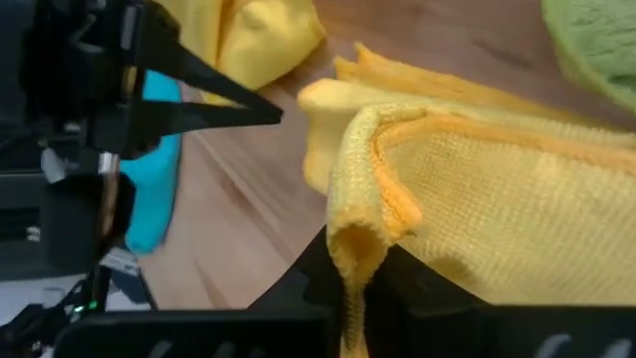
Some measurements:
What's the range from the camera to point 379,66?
The camera is 17.3 cm from point 379,66.

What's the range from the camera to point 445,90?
The camera is 15.1 cm from point 445,90.

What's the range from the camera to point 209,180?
The camera is 31.5 cm from point 209,180.

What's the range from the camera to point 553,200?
The camera is 11.3 cm from point 553,200.

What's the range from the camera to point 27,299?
The camera is 227.9 cm from point 27,299.

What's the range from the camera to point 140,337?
The camera is 3.5 cm from point 140,337.

